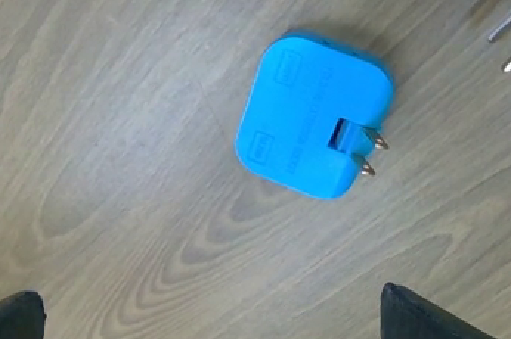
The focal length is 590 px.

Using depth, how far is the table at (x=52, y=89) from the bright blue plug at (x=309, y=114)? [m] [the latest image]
0.133
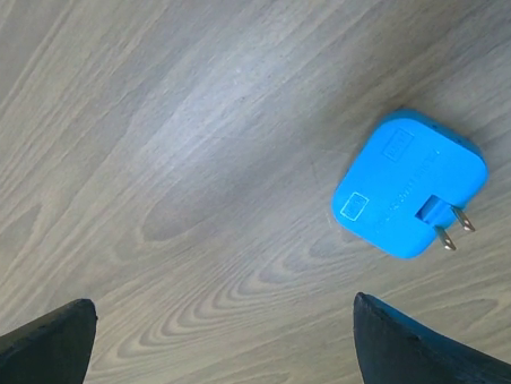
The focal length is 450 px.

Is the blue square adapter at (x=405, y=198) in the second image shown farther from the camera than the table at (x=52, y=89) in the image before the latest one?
No
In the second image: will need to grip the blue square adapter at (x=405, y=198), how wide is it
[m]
0.061
